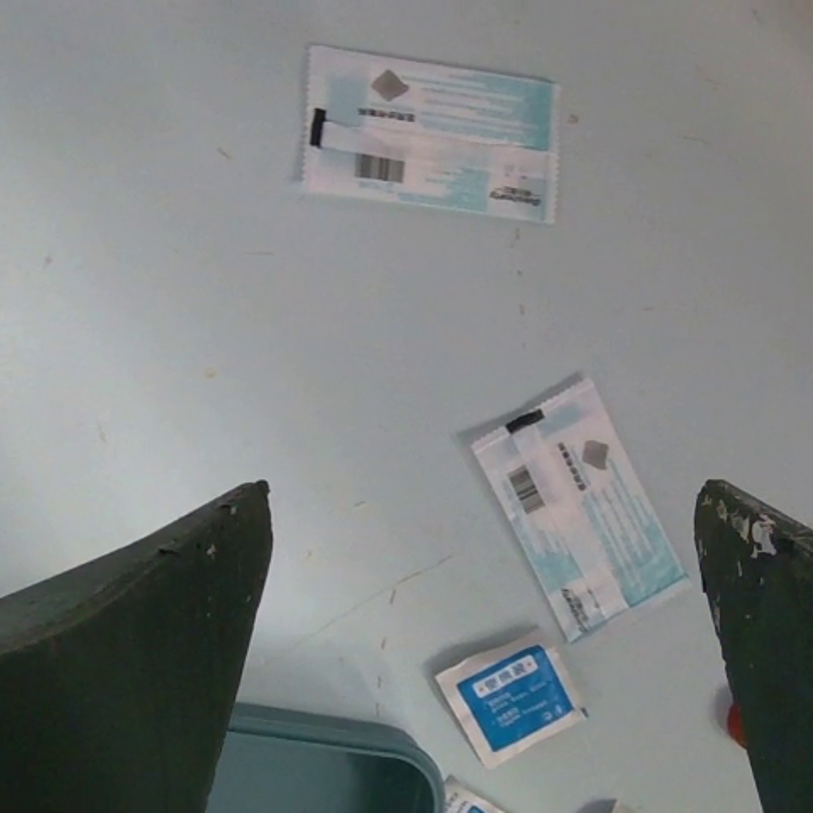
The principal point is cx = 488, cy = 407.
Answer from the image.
<question>What is the vector from the point where the gripper's fingertips close together to the plastic-wrapped white packet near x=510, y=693? Camera axes: x forward, y right, z down. Unit: m.</question>
<answer>(0.150, 0.011, 0.099)</answer>
